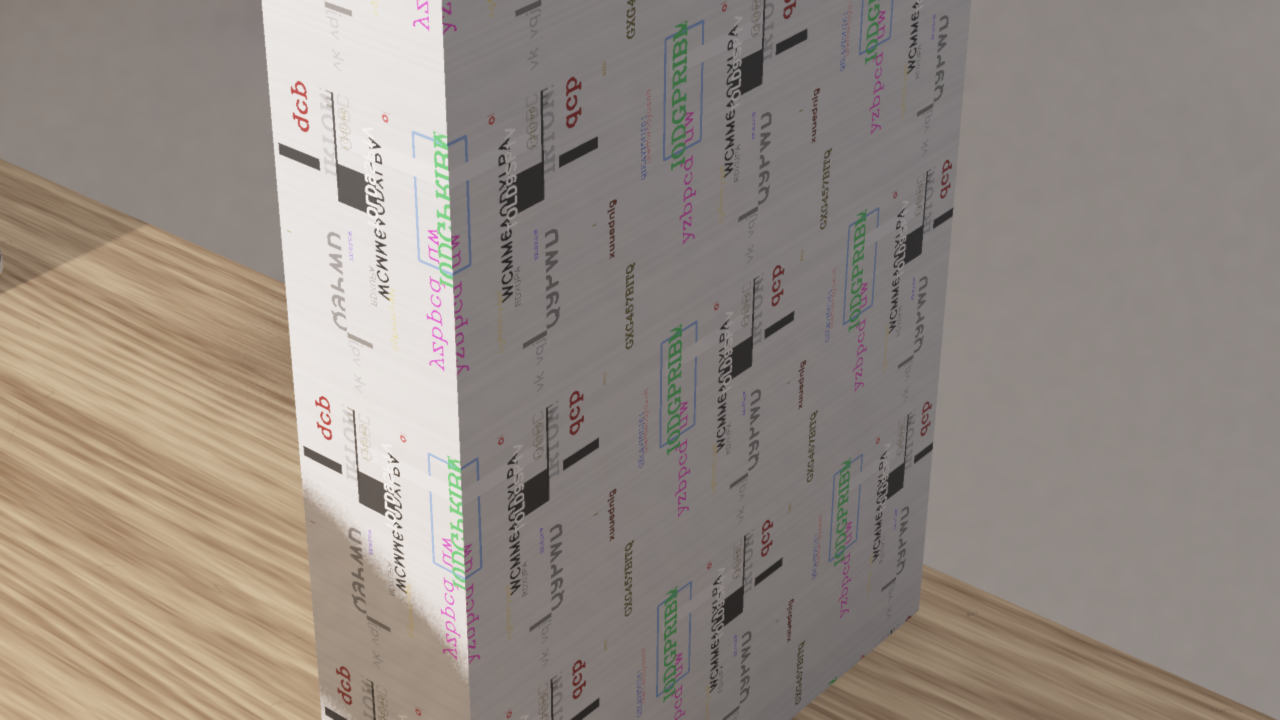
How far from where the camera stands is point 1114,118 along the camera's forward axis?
102.78 inches

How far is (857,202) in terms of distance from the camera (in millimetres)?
618

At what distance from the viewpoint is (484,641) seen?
21.61 inches

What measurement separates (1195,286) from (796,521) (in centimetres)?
170.6

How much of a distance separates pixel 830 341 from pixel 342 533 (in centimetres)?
15.2

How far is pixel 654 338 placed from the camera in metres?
0.563

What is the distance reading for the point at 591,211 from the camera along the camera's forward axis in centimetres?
52.4

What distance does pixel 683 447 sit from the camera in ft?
1.937

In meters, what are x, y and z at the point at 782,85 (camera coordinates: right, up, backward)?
(0.035, 0.068, -0.570)

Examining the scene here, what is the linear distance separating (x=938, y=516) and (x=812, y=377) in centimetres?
132.6

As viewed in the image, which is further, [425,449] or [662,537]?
[662,537]

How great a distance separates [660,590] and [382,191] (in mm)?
158

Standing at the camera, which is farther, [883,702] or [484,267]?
[883,702]

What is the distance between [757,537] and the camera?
25.09 inches

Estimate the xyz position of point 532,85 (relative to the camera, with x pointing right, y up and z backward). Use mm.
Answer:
(-23, 59, -492)

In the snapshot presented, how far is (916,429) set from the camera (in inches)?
27.27

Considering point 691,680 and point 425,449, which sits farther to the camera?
point 691,680

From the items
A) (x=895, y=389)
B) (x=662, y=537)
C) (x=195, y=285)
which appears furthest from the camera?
(x=195, y=285)

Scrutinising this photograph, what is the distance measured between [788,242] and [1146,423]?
1.525m

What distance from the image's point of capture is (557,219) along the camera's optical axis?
1.690 feet

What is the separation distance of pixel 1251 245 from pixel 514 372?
1.946 meters

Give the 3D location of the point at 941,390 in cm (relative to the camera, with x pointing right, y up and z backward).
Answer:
(27.5, -2.8, -210.8)

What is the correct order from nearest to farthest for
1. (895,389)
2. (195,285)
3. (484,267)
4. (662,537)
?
(484,267) < (662,537) < (895,389) < (195,285)
